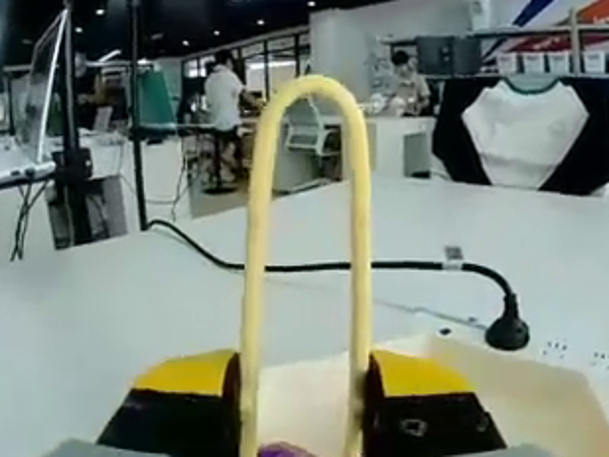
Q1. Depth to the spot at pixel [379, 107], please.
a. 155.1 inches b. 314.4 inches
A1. a. 155.1 inches

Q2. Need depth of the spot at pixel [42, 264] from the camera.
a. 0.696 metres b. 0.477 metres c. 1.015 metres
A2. b. 0.477 metres

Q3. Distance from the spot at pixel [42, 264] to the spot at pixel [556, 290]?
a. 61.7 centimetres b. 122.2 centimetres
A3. a. 61.7 centimetres

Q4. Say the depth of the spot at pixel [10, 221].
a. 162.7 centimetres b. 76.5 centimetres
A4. a. 162.7 centimetres

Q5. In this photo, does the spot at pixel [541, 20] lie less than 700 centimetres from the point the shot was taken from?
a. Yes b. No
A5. a. Yes

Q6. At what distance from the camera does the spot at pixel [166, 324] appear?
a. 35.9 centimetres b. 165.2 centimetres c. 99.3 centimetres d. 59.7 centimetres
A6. a. 35.9 centimetres

